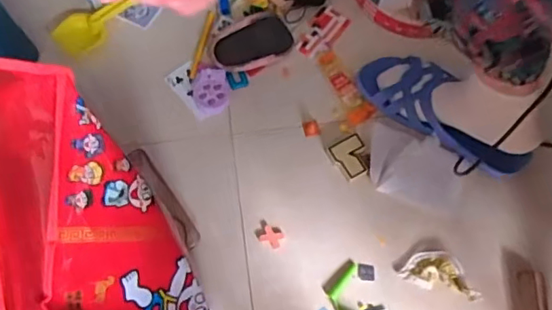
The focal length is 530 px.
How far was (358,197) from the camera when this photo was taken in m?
0.75

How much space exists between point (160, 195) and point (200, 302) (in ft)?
0.61

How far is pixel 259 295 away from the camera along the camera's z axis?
69.2 cm

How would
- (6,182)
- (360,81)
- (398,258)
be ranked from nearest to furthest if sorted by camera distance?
(6,182)
(398,258)
(360,81)

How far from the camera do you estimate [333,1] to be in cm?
85.8

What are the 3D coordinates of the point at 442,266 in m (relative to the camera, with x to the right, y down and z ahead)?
(0.217, 0.145, 0.704)

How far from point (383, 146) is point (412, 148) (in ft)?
0.14

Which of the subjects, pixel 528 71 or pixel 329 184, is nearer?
pixel 528 71

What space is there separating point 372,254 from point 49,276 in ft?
1.33

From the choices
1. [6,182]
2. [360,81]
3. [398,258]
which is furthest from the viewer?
[360,81]

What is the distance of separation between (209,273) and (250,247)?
0.06 metres

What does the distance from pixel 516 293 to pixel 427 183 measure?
17.7 centimetres

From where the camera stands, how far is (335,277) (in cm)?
70.5

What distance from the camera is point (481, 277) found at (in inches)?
27.89

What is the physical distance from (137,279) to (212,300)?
0.493 feet

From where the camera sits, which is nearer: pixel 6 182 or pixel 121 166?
pixel 6 182

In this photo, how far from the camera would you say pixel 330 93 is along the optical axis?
0.82m

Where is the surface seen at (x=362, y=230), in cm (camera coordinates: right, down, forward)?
(11.8, 10.3, 73.3)

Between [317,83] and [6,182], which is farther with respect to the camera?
[317,83]

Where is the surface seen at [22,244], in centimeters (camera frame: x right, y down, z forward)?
(-22.6, 7.9, 47.3)

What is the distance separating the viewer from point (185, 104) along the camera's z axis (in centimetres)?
79.2

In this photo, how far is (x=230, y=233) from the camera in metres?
0.72

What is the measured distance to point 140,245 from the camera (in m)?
0.56
